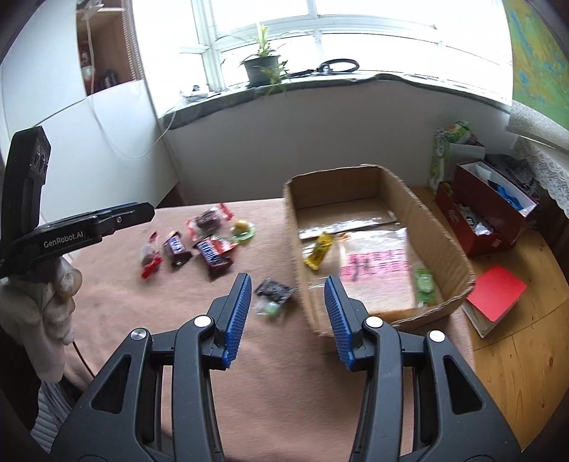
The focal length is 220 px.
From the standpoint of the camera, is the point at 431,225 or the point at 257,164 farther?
the point at 257,164

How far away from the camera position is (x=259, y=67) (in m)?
0.640

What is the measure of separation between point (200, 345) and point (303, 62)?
157.6cm

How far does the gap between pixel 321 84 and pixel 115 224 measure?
72.1cm

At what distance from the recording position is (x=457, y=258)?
180 millimetres

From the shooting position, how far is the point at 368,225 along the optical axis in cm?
32.1

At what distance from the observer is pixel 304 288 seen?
20.5 centimetres

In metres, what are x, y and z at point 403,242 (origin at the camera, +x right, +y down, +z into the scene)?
(0.132, 0.020, 0.221)

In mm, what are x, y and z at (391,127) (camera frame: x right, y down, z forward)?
(388, -354, 679)

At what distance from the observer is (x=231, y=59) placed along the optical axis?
118.9 cm

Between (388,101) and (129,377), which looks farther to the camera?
(388,101)

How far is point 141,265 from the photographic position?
1.110ft

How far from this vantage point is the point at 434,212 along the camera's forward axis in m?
0.672

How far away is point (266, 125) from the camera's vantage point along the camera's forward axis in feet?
2.425

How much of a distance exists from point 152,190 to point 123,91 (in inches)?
16.99

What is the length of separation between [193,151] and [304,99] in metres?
0.498

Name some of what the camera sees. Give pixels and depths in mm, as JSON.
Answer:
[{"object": "table", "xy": [249, 408], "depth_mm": 154}, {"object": "cardboard box", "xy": [444, 245], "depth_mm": 202}, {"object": "black-wrapped candy", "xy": [275, 290], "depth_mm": 257}]

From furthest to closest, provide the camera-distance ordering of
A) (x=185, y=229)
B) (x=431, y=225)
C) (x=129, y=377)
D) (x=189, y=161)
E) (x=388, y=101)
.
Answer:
(x=189, y=161) → (x=388, y=101) → (x=185, y=229) → (x=431, y=225) → (x=129, y=377)
